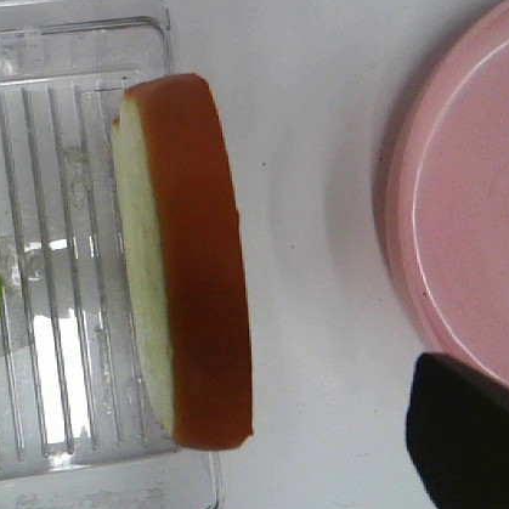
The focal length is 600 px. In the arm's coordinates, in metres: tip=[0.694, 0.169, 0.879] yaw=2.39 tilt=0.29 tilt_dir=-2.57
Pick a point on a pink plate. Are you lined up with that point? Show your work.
Pink plate: at (474, 177)
Going straight down, the gripper lands at: (161, 378)
Error right in the image: about 0.150 m
Error up in the image: about 0.051 m
Image right, in the arm's axes = (cos(yaw), sin(yaw)) = (cos(2.39), sin(2.39)) = (-0.731, 0.683)
Image up, in the arm's axes = (-sin(yaw), cos(yaw)) = (-0.683, -0.731)
Move = error right * image right + error up * image up = 0.150 * (-0.731, 0.683) + 0.051 * (-0.683, -0.731) = (-0.144, 0.065) m
New position = tip + move = (0.694, 0.169) + (-0.144, 0.065) = (0.550, 0.234) m
Distance to move = sqrt((-0.144)^2 + 0.065^2) = 0.158 m
Lined up (within 0.02 m)? 0.158 >= 0.02, so no
